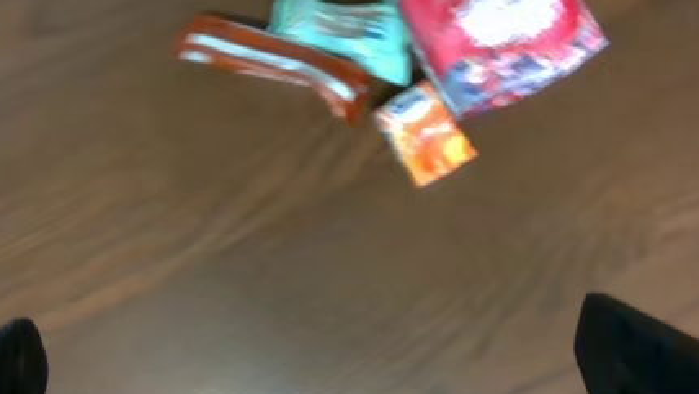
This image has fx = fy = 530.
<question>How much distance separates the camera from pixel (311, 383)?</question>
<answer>Estimated at 17.2 inches.</answer>
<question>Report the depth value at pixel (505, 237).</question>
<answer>The depth is 18.3 inches.</answer>
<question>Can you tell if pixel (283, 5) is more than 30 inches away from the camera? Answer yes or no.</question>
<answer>No</answer>
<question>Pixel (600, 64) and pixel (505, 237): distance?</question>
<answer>~7.1 inches</answer>
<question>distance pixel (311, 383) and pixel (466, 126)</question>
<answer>Straight line: 9.9 inches.</answer>
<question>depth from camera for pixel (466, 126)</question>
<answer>Its depth is about 18.6 inches.</answer>
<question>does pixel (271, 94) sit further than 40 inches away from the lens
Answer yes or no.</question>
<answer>No</answer>
